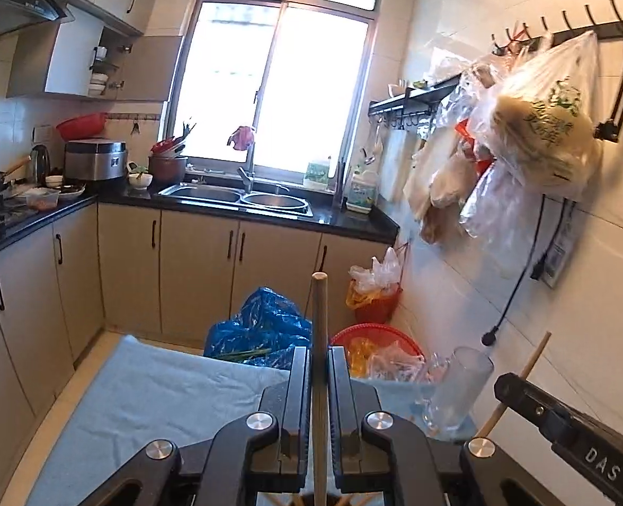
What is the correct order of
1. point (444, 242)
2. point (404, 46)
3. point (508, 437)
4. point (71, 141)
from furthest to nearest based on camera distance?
point (404, 46) > point (71, 141) > point (444, 242) > point (508, 437)

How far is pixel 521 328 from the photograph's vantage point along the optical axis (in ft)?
1.973

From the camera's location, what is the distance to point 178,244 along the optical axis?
4.605ft

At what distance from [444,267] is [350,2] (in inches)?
70.13

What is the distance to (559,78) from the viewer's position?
1.268 ft

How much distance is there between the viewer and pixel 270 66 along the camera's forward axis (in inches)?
68.23

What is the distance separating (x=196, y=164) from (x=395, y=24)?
1516 millimetres

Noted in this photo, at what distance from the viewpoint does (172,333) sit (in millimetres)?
1554

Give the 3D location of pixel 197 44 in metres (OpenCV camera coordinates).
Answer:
(-0.719, -1.324, 1.663)

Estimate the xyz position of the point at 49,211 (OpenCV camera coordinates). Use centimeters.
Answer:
(-101.1, -18.0, 95.0)

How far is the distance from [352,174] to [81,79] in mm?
1576

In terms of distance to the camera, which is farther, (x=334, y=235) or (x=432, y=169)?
(x=334, y=235)

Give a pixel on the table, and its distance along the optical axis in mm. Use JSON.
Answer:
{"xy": [153, 396], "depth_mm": 447}

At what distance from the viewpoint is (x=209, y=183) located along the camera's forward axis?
1814mm

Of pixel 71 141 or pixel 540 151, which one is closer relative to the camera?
pixel 540 151

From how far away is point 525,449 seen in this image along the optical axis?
1.563ft

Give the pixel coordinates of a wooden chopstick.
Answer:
(319, 396)

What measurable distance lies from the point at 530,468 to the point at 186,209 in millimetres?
1495

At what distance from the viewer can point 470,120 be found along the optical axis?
544 millimetres
